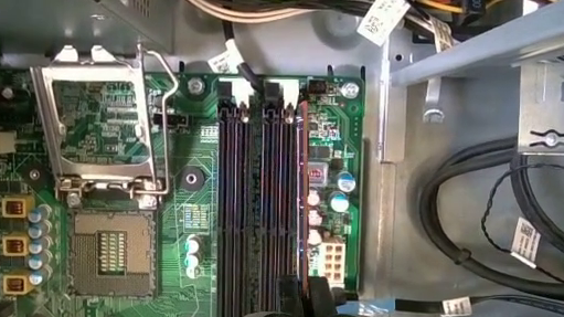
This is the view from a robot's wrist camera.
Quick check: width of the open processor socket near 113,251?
about 4.0 cm

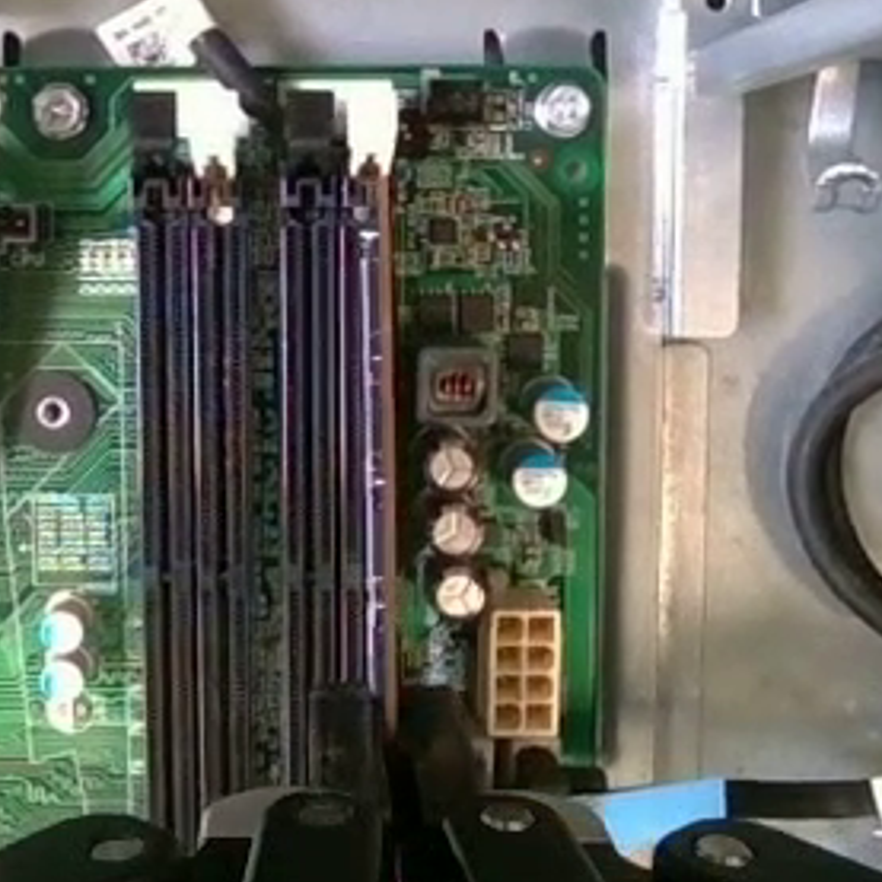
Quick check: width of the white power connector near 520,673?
about 1.2 cm

